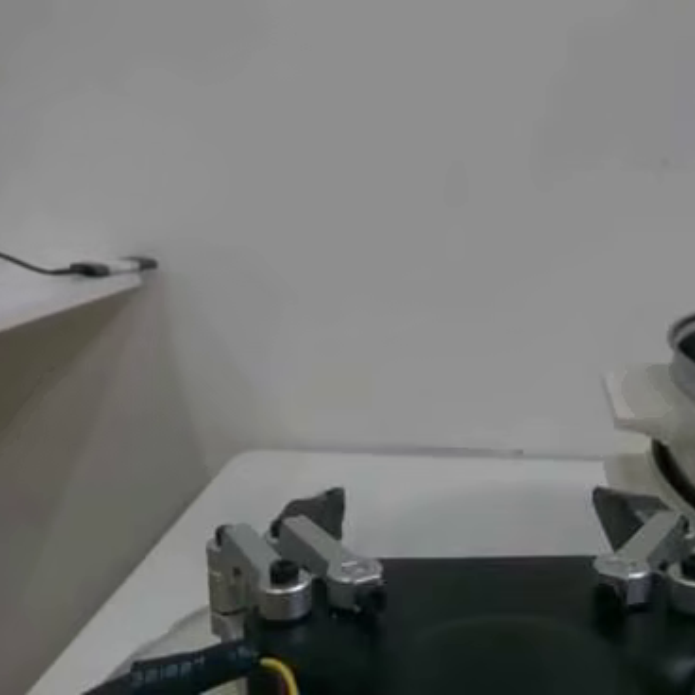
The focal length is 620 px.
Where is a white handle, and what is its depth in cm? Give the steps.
Location: (652, 408)
Endpoints: (613, 413), (691, 403)
Apparent span = sqrt((691 - 613)**2 + (413 - 403)**2) = 79 px
True span ~ 4.1 cm
Distance = focal length * true span / apparent span = 620 * 4.1 / 79 = 32.2 cm
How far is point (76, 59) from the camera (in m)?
0.64
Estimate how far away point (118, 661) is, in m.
0.42
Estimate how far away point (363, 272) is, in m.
0.67
